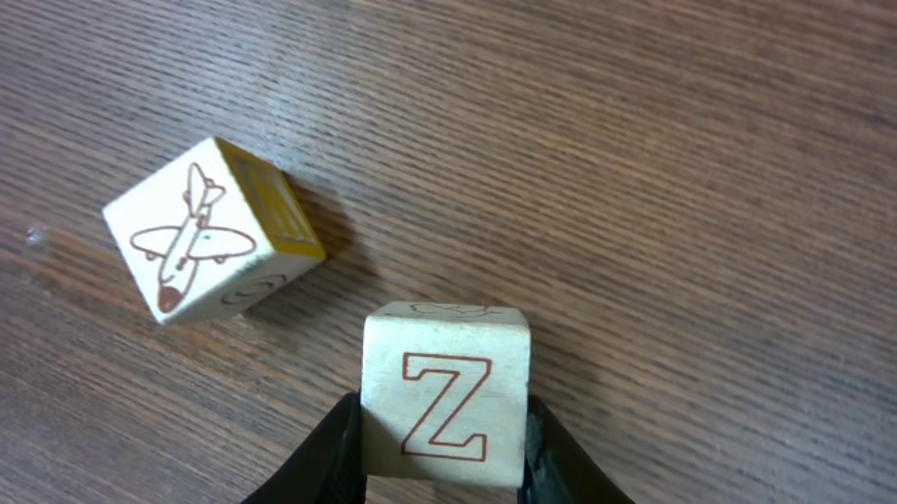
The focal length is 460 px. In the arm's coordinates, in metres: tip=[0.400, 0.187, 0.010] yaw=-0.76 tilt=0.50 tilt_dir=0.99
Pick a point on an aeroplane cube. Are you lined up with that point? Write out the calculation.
Aeroplane cube: pixel (210, 228)
Spot straight below the gripper: (443, 417)
Error right in the image ~ -0.048 m
Error up in the image ~ 0.039 m
Image right, in the arm's axes = (cos(yaw), sin(yaw)) = (cos(-0.76), sin(-0.76)) = (0.725, -0.689)
Image up, in the arm's axes = (-sin(yaw), cos(yaw)) = (0.689, 0.725)
Move = error right * image right + error up * image up = -0.048 * (0.725, -0.689) + 0.039 * (0.689, 0.725) = (-0.008, 0.061) m
New position = tip + move = (0.400, 0.187) + (-0.008, 0.061) = (0.392, 0.248) m
Distance to move = sqrt((-0.008)**2 + 0.061**2) = 0.062 m
Lined up (within 0.02 m)? 0.062 >= 0.02, so no
